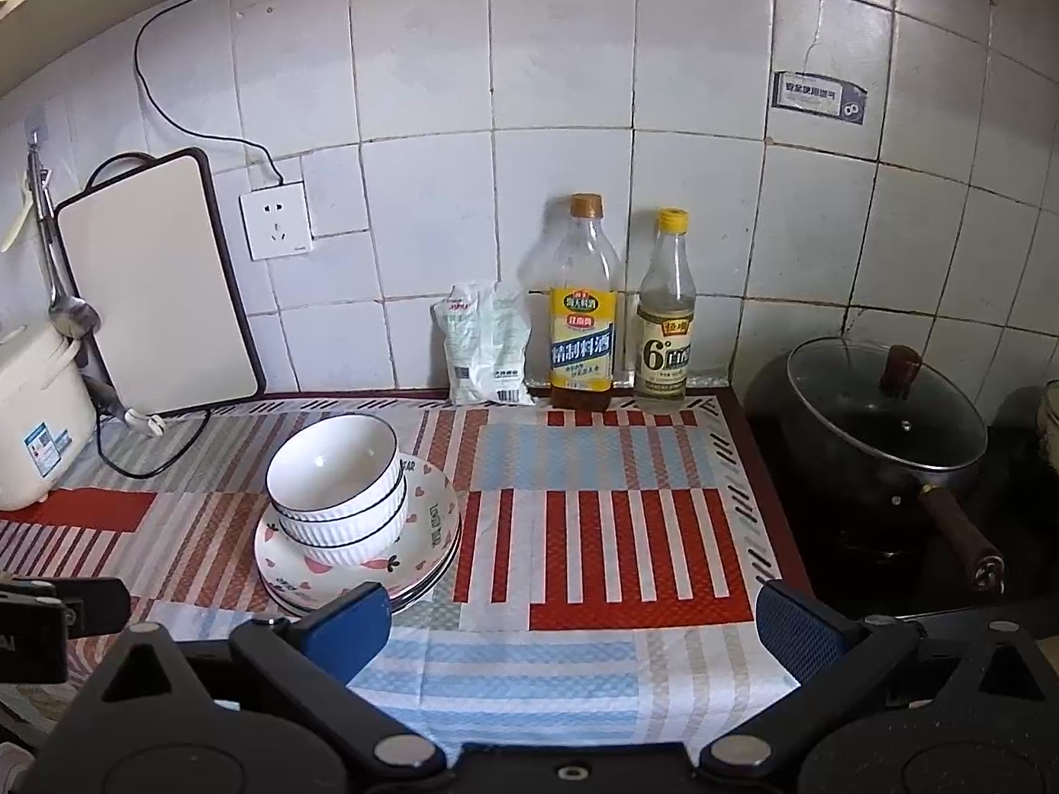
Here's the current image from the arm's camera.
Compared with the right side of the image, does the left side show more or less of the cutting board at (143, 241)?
More.
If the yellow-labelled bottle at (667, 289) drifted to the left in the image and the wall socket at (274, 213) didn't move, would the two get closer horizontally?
Yes.
